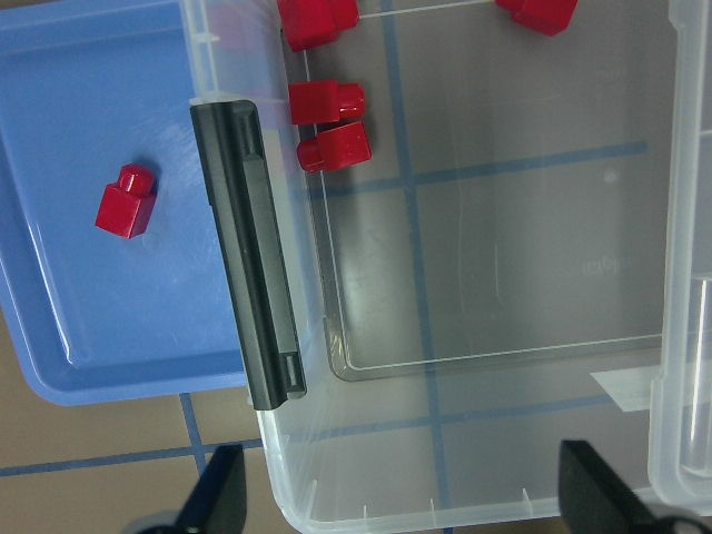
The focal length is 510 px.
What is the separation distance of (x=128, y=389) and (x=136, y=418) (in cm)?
5.0

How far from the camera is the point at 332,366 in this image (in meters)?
0.490

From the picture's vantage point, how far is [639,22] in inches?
16.31

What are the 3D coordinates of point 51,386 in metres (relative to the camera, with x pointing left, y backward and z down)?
(0.283, -0.470, 0.111)

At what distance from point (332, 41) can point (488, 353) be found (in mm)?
310

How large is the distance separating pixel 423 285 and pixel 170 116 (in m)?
0.264

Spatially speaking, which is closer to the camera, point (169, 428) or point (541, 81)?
point (541, 81)

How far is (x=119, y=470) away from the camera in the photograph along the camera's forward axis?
1.717ft

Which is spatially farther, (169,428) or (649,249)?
(169,428)

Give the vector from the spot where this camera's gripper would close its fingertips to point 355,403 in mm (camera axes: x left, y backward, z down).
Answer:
(17, -339, 75)

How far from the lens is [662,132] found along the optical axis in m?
0.437

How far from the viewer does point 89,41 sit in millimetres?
420

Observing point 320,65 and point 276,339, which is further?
point 320,65

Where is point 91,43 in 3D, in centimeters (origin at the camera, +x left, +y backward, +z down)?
(22.1, -42.0, -18.2)

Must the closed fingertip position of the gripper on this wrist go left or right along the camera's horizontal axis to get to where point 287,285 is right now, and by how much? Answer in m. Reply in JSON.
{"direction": "left", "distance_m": 0.054}

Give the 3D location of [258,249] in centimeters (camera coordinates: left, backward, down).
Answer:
(5.7, -28.7, -0.9)

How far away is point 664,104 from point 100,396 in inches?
22.06

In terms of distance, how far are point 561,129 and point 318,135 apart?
20.6cm

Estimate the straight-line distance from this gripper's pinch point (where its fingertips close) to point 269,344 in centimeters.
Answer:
14.8

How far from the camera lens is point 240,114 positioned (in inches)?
10.70

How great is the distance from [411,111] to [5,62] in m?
0.339

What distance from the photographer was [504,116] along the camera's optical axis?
43.4 centimetres

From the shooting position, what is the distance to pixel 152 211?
0.456 m

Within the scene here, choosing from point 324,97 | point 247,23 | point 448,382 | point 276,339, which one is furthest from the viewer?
point 448,382

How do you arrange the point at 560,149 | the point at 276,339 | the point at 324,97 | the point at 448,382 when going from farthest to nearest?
the point at 448,382 > the point at 560,149 > the point at 324,97 > the point at 276,339

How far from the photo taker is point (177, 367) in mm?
483

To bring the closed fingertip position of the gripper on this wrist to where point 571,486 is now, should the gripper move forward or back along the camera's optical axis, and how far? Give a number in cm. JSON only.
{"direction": "back", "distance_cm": 2.4}
